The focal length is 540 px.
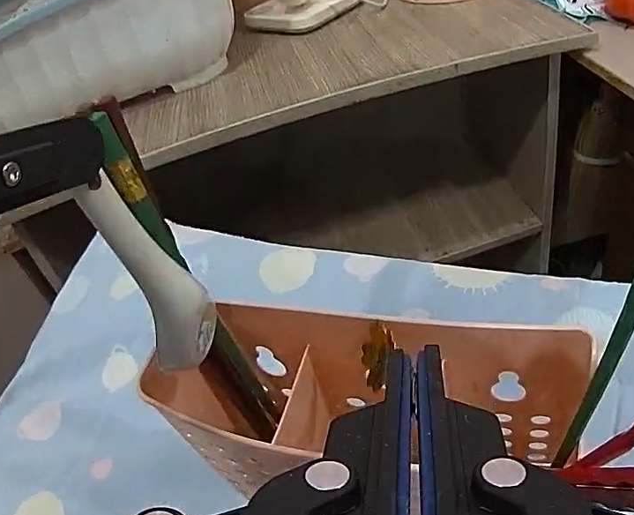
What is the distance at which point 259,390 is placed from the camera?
0.954ft

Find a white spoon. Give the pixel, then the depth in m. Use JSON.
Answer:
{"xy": [166, 301], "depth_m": 0.192}

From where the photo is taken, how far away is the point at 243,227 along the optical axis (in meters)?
0.996

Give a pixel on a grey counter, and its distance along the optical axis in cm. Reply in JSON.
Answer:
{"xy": [376, 62], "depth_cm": 61.8}

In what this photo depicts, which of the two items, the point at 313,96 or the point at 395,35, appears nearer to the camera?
the point at 313,96

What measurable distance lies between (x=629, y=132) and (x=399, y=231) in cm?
41.4

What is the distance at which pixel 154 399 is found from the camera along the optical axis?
23.7 cm

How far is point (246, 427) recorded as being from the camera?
30.5 centimetres

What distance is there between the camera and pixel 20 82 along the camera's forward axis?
58.6cm

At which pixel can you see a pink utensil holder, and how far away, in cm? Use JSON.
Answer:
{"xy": [499, 370], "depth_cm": 22.5}

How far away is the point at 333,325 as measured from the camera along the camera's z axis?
0.241 meters

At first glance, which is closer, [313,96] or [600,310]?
[600,310]

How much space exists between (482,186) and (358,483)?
0.934 metres

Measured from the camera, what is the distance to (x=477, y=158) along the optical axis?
101.1cm

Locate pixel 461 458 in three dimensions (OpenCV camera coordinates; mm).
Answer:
(23, 34, 86)

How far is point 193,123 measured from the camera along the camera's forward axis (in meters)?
0.603

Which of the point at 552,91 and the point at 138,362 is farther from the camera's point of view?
the point at 552,91

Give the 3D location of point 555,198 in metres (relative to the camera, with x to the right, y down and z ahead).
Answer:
(0.422, -0.104, 0.903)

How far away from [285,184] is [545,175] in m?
0.496

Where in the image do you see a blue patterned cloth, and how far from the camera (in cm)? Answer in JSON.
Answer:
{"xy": [77, 451], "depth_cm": 38.2}

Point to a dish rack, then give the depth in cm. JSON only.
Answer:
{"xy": [93, 9], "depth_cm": 55.0}

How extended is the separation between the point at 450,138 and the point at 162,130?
651 millimetres
